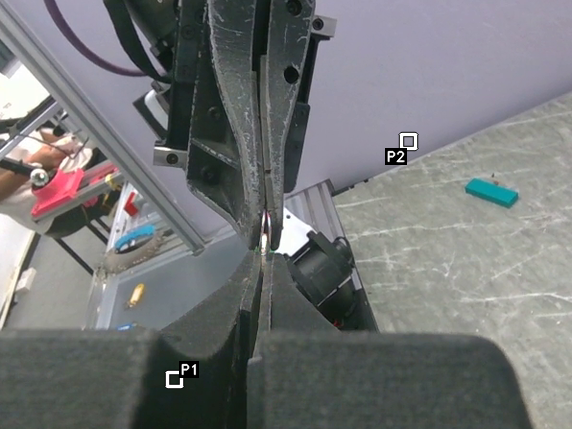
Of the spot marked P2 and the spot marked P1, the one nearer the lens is the spot marked P1.
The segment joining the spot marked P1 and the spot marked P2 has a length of 82.5 centimetres.
